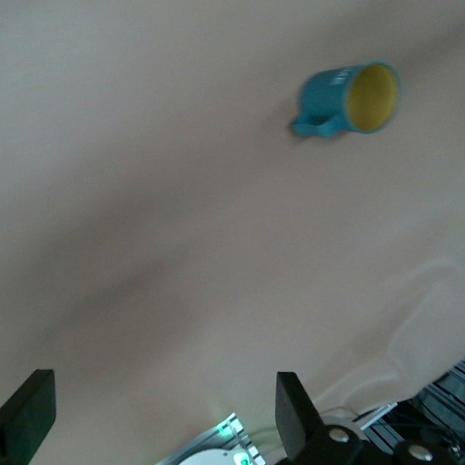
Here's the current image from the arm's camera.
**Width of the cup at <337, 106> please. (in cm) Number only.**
7.3

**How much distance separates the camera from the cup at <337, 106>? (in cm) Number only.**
44.2

